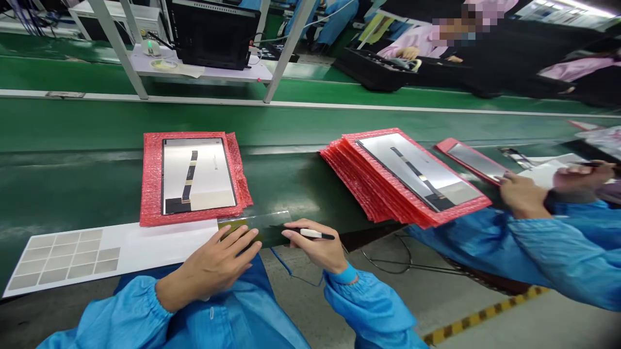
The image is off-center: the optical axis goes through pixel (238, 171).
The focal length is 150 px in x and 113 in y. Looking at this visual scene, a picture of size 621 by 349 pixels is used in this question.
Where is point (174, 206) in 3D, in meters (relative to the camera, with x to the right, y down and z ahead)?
(-0.129, 0.093, 0.310)

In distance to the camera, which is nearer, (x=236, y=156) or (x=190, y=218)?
(x=190, y=218)

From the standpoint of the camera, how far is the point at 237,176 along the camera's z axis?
39.4 cm

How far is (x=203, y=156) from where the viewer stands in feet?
1.238

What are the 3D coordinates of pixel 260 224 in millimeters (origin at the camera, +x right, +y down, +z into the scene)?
(50, 159, 345)

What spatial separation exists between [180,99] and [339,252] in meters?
0.731

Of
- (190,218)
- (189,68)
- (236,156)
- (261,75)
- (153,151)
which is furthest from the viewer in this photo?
(261,75)

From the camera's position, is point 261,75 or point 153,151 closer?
point 153,151

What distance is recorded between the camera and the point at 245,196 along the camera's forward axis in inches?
14.63

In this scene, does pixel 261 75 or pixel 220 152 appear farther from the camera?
pixel 261 75

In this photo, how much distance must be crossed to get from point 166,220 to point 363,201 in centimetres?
47.5

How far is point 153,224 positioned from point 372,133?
0.588 meters

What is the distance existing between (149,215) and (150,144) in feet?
0.706

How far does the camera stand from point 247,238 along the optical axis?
0.290m

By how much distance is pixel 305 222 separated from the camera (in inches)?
11.66

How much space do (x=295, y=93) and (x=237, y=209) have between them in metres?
0.975

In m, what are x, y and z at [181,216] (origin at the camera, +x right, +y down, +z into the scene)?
(-0.114, 0.120, 0.305)

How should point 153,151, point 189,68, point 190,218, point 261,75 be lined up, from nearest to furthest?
1. point 190,218
2. point 153,151
3. point 189,68
4. point 261,75

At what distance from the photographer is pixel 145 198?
308 mm

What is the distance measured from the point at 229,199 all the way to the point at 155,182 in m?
0.168

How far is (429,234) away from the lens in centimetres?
70.5

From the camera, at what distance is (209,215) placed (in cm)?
31.7

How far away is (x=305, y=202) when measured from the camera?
0.400 m
